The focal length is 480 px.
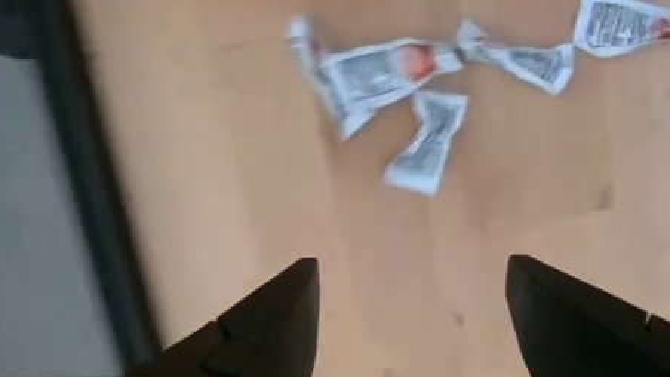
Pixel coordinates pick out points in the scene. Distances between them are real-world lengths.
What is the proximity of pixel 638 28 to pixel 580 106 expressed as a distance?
4.4 centimetres

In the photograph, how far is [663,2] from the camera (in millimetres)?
217

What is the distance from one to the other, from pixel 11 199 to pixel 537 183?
0.950 ft

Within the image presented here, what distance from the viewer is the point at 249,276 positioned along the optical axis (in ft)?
0.891

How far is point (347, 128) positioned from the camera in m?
0.247

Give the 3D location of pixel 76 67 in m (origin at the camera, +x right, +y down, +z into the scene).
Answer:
(-0.130, -0.061, 0.250)

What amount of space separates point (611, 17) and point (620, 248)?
0.117 metres

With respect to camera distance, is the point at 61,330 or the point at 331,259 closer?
the point at 331,259

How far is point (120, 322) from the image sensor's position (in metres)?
0.268

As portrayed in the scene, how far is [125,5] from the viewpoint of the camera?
0.251m

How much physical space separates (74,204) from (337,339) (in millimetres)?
160

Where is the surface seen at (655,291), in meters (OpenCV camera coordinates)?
(0.171, 0.055, 0.243)

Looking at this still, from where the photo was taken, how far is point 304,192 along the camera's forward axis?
0.847 feet

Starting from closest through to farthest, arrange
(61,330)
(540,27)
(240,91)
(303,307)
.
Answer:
(303,307) → (540,27) → (240,91) → (61,330)

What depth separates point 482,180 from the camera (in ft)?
0.803

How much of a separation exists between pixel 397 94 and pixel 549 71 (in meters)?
0.074

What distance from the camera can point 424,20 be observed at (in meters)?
0.234

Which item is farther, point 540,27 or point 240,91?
point 240,91

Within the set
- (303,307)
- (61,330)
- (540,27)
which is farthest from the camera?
(61,330)

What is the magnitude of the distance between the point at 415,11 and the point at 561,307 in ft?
0.619

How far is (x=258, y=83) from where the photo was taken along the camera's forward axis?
250 mm

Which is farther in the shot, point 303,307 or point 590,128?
point 590,128

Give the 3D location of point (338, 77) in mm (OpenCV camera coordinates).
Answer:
(2, -55, 238)
